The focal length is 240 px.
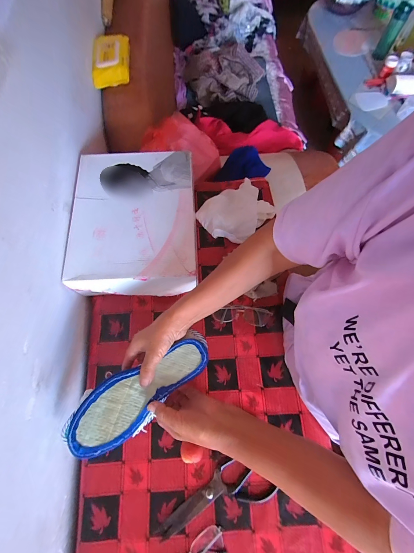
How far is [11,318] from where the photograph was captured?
32.1 centimetres

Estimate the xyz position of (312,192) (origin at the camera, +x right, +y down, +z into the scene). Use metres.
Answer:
(0.116, -0.091, 0.264)

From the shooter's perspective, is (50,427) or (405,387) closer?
(405,387)

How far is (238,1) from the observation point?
60.79 inches

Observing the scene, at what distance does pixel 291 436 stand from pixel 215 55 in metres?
1.576

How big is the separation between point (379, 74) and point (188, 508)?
6.442ft

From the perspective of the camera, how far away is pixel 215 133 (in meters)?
1.090

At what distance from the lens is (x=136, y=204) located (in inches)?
19.62

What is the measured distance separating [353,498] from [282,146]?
1142 millimetres

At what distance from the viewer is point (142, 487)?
40.4cm

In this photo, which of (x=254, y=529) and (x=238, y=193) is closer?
(x=254, y=529)

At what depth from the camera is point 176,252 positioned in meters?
0.460

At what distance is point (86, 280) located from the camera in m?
0.436

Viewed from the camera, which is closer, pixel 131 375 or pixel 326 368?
pixel 326 368

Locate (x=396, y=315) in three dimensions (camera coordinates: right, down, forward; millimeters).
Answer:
(139, 29, 176)

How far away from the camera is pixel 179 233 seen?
47.6 cm

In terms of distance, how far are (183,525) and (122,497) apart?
10.9 centimetres

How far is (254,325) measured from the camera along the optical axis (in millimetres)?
500

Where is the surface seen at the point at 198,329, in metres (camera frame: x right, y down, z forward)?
(-0.017, 0.110, 0.496)

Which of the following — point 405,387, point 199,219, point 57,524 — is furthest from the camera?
point 199,219

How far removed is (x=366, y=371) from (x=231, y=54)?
1.536m

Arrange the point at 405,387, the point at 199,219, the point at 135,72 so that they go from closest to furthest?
the point at 405,387, the point at 199,219, the point at 135,72

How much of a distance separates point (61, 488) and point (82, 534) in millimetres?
76
